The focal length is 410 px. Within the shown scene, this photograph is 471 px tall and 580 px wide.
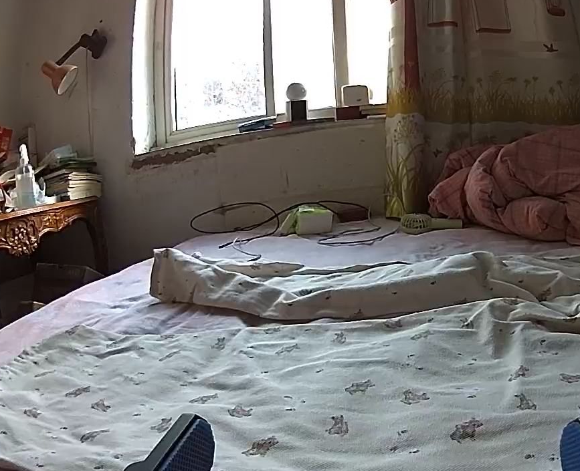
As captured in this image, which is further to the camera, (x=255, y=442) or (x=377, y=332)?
(x=377, y=332)

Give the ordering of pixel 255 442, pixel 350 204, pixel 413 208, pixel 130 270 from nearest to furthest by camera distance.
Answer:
pixel 255 442, pixel 130 270, pixel 413 208, pixel 350 204

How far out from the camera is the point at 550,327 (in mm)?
321

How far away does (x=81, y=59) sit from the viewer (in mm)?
1460

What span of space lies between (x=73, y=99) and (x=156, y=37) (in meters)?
0.42

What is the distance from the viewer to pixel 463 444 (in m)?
0.19

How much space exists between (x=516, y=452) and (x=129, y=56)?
5.561ft

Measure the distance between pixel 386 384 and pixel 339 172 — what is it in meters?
1.10

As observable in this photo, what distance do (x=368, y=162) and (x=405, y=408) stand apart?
1130 millimetres

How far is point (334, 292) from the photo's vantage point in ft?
1.55

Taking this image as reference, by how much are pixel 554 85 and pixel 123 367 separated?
1.39 meters

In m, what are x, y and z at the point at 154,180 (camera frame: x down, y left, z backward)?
(-0.213, 0.502, -1.463)

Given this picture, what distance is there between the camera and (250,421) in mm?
249

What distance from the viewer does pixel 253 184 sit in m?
1.39

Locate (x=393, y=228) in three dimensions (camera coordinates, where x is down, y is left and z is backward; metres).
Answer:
(-0.022, -0.277, -1.093)

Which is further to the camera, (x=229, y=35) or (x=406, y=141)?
(x=229, y=35)

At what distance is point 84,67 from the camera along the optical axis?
1.47 meters

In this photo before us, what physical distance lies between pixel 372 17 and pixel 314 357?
4.720 feet

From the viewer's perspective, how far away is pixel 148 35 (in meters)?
1.54

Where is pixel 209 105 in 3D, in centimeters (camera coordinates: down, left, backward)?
(-52.0, 33.7, -159.0)

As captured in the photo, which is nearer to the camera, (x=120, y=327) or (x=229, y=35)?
(x=120, y=327)

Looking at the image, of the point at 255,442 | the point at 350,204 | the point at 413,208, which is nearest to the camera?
the point at 255,442

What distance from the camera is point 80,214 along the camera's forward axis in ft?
4.49
